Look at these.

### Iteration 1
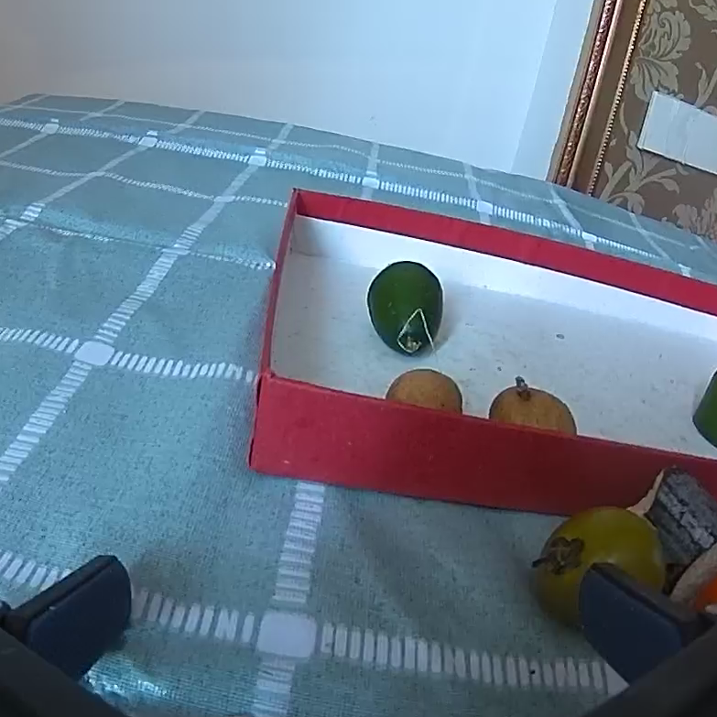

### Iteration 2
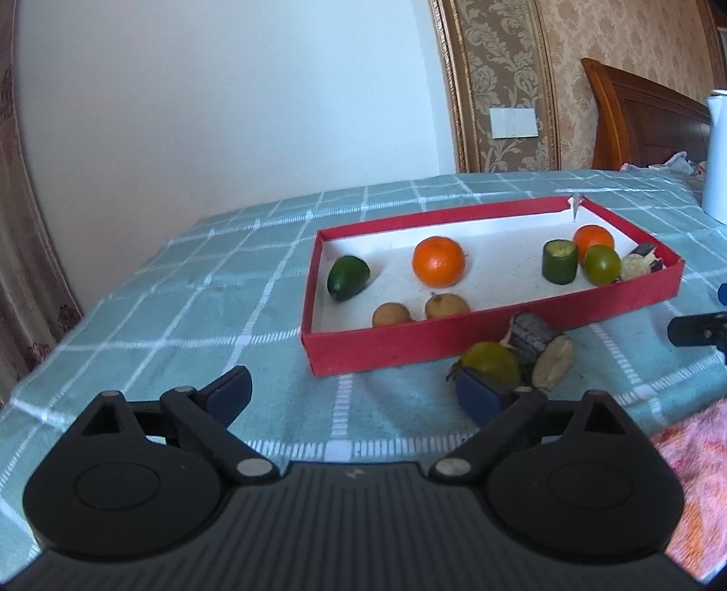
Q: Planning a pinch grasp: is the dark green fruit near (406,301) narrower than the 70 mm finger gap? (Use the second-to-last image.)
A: yes
